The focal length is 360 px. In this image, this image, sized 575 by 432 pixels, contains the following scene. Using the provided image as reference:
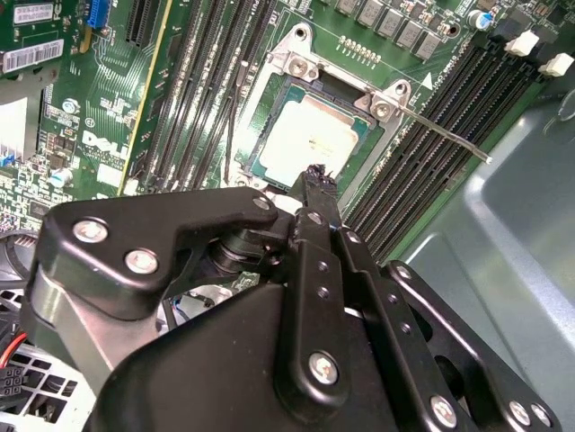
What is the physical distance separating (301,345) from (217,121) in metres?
0.145

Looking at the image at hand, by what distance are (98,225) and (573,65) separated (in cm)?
20.7

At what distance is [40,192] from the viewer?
21.3 centimetres

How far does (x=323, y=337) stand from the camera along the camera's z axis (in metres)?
0.070

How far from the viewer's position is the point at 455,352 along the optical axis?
0.099 meters

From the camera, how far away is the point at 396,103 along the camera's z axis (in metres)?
0.175

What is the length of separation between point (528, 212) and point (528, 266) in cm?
2.7

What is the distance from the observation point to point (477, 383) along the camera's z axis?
90mm

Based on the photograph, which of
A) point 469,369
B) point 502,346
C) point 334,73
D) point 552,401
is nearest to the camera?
point 469,369

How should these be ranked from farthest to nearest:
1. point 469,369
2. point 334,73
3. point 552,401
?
1. point 334,73
2. point 552,401
3. point 469,369

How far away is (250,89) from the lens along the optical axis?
0.177 m

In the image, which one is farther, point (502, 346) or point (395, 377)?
point (502, 346)

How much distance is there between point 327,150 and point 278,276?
100 millimetres

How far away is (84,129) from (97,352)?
167 millimetres

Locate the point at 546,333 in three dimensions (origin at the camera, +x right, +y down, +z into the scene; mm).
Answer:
(97, 44, 130)

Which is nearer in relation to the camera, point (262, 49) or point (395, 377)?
point (395, 377)

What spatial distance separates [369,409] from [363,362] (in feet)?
0.039

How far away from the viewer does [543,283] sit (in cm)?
14.1

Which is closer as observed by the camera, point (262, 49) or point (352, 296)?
point (352, 296)

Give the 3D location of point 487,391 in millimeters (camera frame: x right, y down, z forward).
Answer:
(49, 43, 86)

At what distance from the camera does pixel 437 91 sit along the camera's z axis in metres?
0.176

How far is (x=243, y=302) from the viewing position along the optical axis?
0.254 ft

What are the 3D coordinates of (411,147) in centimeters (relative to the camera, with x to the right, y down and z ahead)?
(6.6, -3.6, 18.8)
